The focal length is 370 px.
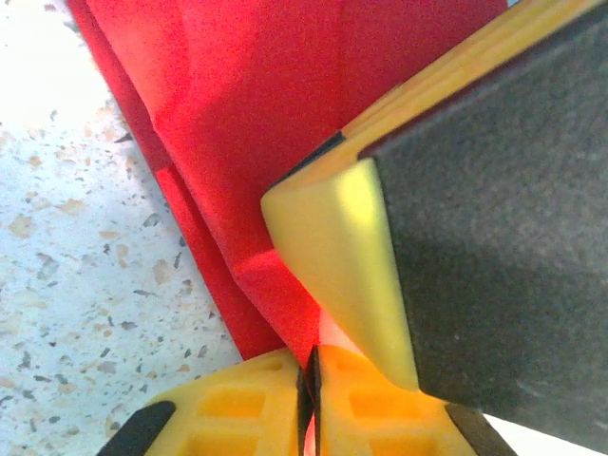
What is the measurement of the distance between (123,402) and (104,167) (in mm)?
51

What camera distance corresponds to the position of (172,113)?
0.236 feet

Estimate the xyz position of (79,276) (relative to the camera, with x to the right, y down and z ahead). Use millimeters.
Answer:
(-45, 10, 74)

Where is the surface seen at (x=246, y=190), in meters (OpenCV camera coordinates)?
(-0.012, -0.008, 0.079)

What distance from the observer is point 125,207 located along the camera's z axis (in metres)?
0.074

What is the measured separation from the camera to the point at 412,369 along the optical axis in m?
0.052

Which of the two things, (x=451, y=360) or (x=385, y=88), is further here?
(x=385, y=88)

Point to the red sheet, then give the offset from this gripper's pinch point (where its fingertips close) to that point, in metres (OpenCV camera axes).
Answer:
(238, 114), offset (-0.015, -0.058, -0.016)

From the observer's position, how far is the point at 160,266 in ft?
0.258

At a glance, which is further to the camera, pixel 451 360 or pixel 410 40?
pixel 410 40

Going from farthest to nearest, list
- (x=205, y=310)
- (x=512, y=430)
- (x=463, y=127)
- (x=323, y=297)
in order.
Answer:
1. (x=512, y=430)
2. (x=205, y=310)
3. (x=323, y=297)
4. (x=463, y=127)

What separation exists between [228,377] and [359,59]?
0.074 meters

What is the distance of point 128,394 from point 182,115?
0.061 metres

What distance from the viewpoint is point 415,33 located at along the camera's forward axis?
3.40 inches

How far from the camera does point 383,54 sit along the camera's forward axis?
0.085 meters

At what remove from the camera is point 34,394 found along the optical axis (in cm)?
7.5

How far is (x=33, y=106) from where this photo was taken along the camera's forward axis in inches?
2.63

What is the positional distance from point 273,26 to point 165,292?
61 millimetres
